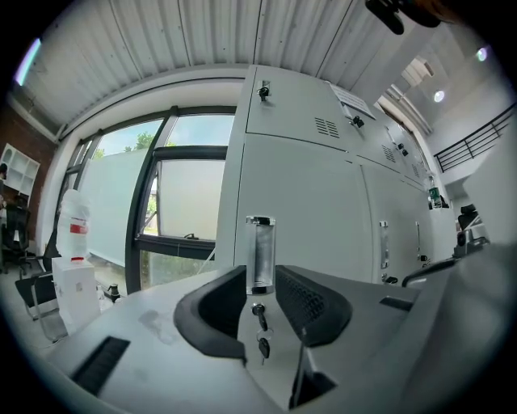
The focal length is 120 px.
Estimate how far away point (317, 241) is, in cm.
18.8
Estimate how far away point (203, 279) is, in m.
0.075
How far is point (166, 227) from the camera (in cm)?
100.1
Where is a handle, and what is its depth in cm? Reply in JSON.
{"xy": [261, 252], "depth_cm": 16.2}
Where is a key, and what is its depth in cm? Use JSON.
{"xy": [259, 311], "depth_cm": 13.3}
